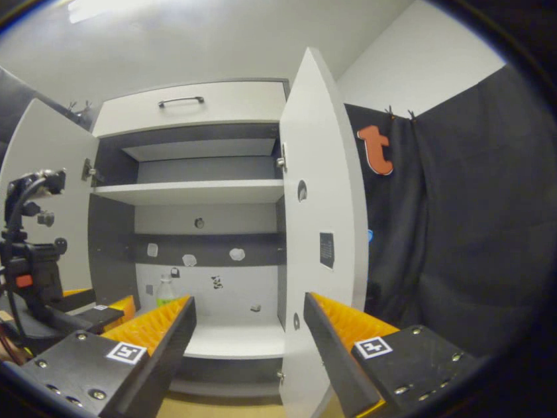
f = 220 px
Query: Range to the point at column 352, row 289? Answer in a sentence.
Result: The depth of the point at column 352, row 289 is 161 mm.
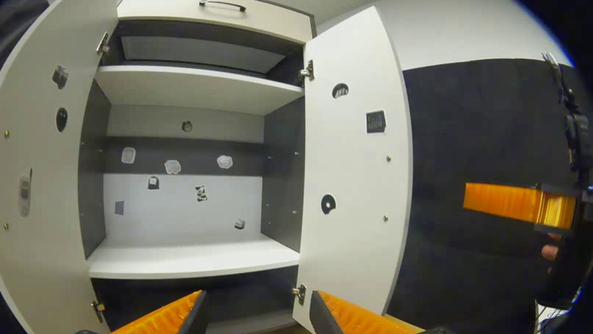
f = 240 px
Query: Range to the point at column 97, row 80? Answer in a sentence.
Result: The depth of the point at column 97, row 80 is 324 mm.
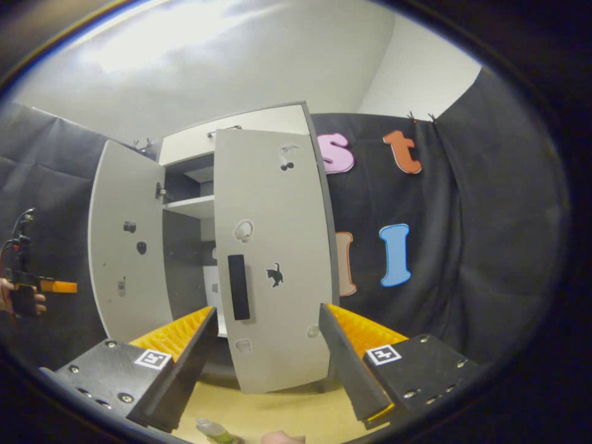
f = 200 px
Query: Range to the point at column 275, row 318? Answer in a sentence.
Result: The depth of the point at column 275, row 318 is 385 mm.
